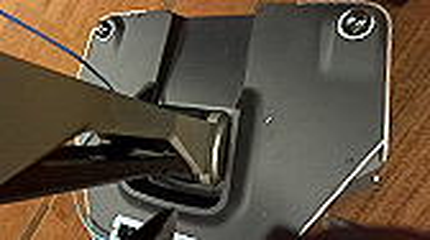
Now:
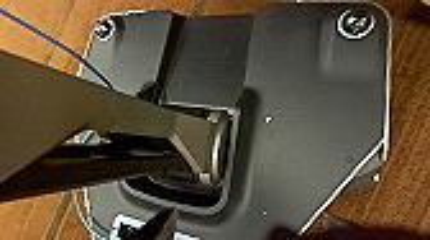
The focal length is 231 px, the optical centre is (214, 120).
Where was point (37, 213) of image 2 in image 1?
hidden
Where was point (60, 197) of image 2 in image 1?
hidden
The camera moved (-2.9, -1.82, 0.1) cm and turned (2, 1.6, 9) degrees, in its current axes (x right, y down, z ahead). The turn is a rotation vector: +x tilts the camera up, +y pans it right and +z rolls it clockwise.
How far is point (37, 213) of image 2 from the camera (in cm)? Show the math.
In image 1: hidden, so can't triangulate
Estimated depth ~ 99.0 cm
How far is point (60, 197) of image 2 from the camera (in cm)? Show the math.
In image 1: hidden, so can't triangulate
Estimated depth ~ 94.7 cm
